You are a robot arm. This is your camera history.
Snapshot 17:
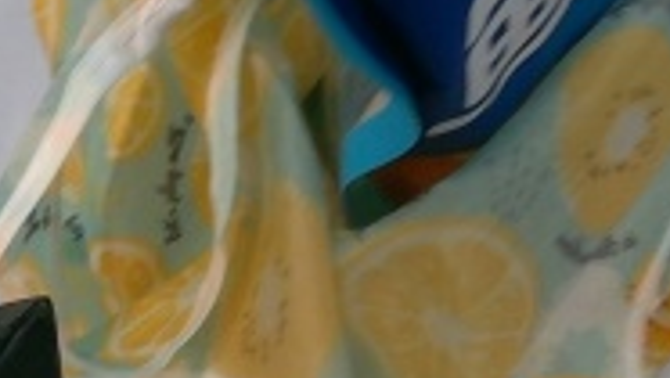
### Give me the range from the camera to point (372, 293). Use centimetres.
18.5 centimetres

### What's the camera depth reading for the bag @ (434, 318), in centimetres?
18.3 centimetres

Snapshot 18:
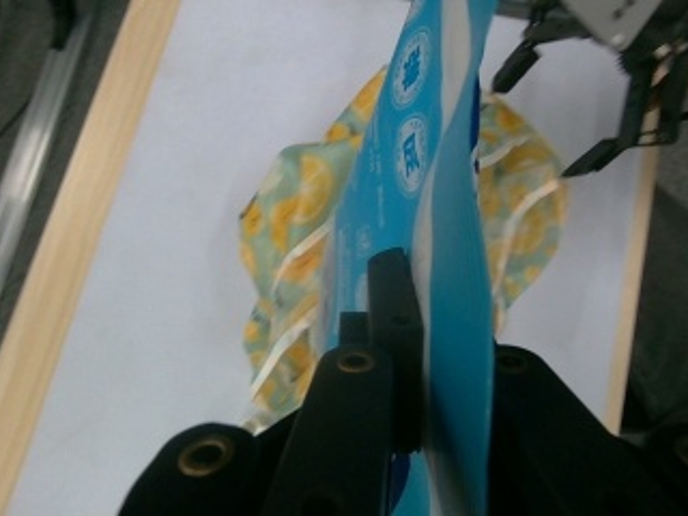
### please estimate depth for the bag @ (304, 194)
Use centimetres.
34.0 centimetres

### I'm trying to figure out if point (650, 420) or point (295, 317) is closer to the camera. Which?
point (295, 317)

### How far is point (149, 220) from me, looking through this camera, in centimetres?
46.5 centimetres

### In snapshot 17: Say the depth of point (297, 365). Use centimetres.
17.2 centimetres

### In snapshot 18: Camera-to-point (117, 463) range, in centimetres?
42.6 centimetres

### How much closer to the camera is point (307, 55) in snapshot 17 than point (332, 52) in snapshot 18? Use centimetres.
30.8 centimetres

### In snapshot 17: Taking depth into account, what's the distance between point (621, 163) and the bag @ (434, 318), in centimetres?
5.8 centimetres

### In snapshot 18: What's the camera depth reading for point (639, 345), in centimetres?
53.1 centimetres

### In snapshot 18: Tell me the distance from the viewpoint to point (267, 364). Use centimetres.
35.1 centimetres

